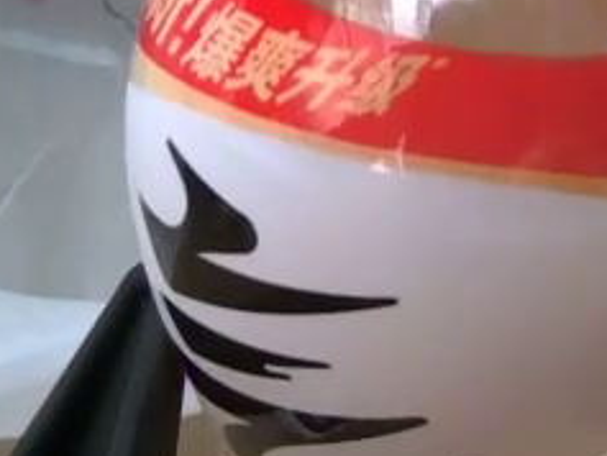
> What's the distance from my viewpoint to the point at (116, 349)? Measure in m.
0.104
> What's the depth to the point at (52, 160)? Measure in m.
0.342
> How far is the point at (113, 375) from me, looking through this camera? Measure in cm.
10.2
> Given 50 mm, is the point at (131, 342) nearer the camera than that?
no
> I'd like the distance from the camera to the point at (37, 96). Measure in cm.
35.4
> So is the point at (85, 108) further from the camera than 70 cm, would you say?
no
